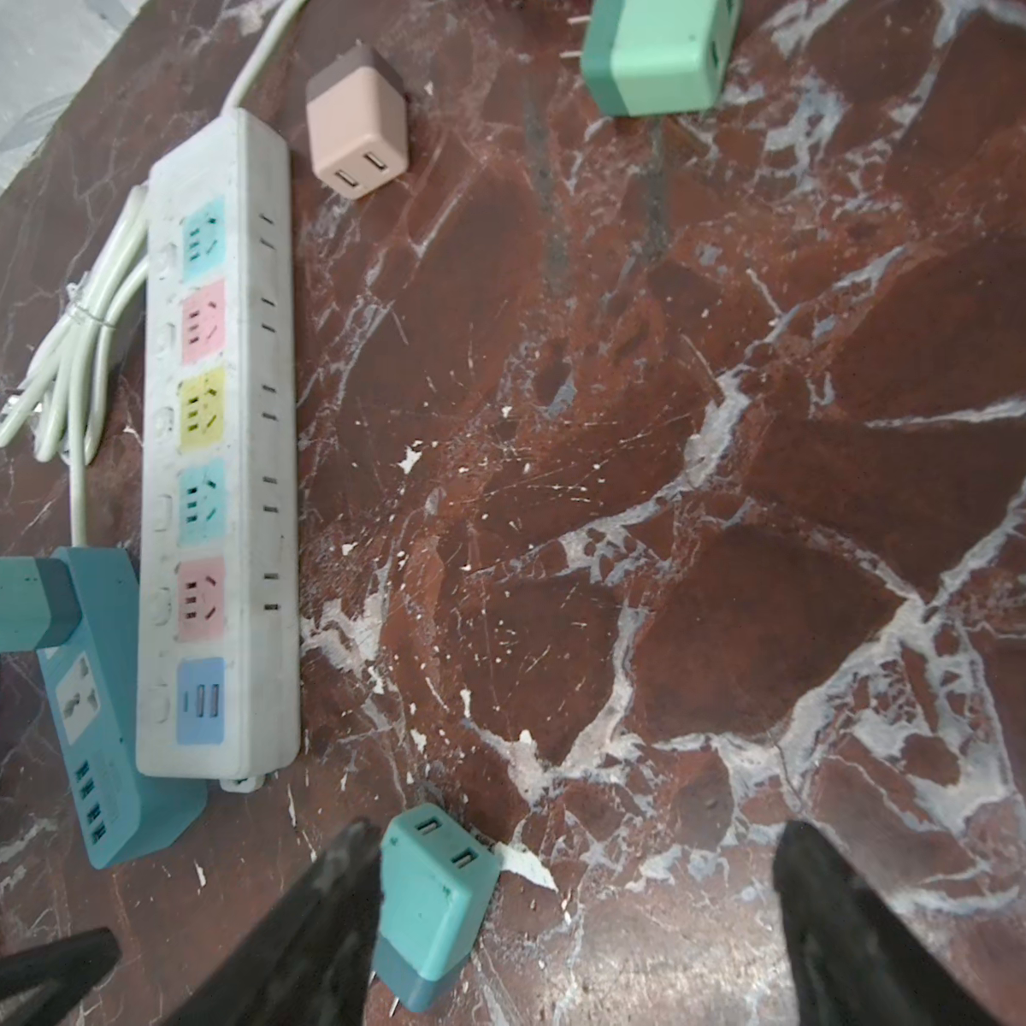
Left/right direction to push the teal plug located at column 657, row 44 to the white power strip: left.
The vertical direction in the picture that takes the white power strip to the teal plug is up.
